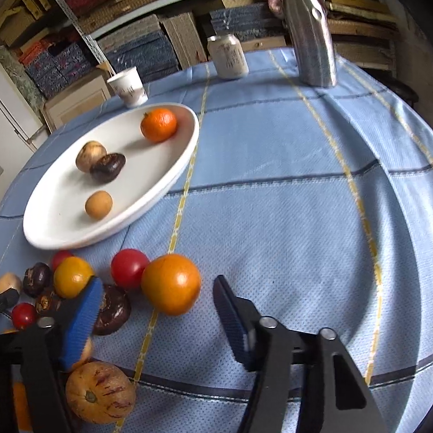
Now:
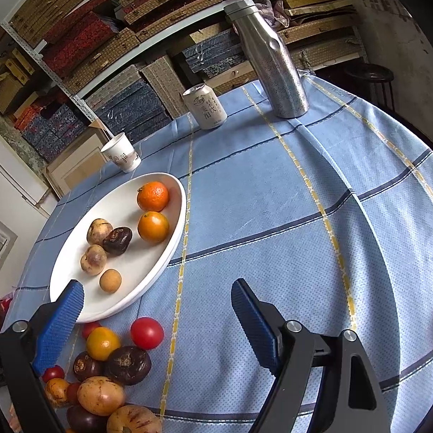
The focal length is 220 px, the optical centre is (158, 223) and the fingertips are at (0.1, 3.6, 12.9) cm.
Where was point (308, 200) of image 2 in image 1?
[332, 158]
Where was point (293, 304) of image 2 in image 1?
[315, 260]
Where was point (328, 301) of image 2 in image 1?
[352, 265]
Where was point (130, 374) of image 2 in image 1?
[103, 321]
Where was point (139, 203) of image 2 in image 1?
[143, 127]
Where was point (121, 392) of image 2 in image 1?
[88, 344]
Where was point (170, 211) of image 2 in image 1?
[176, 142]
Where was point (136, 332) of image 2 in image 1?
[118, 267]
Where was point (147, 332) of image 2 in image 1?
[131, 267]
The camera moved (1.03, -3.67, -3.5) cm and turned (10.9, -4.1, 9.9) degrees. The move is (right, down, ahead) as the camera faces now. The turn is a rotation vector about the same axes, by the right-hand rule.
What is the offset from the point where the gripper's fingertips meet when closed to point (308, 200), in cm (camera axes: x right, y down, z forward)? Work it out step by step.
Match in image 1: (332, 158)
Lens distortion: too large to triangulate
Estimated depth: about 18.5 cm
Right of the camera: about 15.3 cm
Down from the camera: about -2.4 cm
From the fingertips = (right, down, depth) - fingertips = (15.3, -2.4, 18.5) - (0.1, 3.6, 12.9) = (15.2, -6.0, 5.6) cm
Between the fingers? no
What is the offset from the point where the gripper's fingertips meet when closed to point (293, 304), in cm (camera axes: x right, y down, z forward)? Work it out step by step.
Match in image 1: (315, 260)
Lens distortion: large, but it has little effect on this depth
Corrected for the turn = (315, 260) rotated by (-10.9, 4.1, -9.9) degrees = (356, 276)
Shift in x = 356 - 293 = 63 px
Pixels from centre = 356 - 158 = 198 px
Depth = (focal length * move right - pixels from centre * move ahead) / shift = (220 * 1.03 - 198 * (-3.5)) / 63 = (226.6 - (-693)) / 63 = 919.6 / 63 = 14.6 cm
Right of the camera: about 11.1 cm
Down from the camera: about 6.6 cm
From the fingertips = (right, down, depth) - fingertips = (11.1, 6.6, 14.6) - (0.1, 3.6, 12.9) = (11.0, 3.0, 1.7) cm
Between the fingers? no
